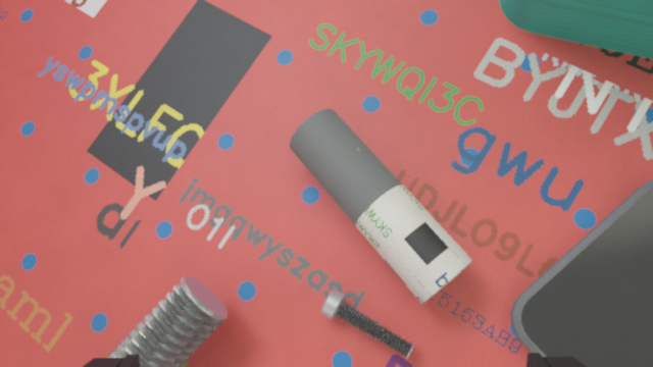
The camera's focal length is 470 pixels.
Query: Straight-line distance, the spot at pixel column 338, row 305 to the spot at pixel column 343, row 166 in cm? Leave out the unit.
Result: 4.6
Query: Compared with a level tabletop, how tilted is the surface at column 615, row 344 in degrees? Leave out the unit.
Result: 0
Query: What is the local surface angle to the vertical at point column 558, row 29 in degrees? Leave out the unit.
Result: 0
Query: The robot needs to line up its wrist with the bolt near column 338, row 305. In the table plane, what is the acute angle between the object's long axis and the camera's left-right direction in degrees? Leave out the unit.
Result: 30
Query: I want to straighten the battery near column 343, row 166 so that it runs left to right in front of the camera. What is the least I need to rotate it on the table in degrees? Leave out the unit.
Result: 51
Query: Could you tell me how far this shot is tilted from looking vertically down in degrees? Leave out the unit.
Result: 18
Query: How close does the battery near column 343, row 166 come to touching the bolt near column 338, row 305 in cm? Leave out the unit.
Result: 1.2
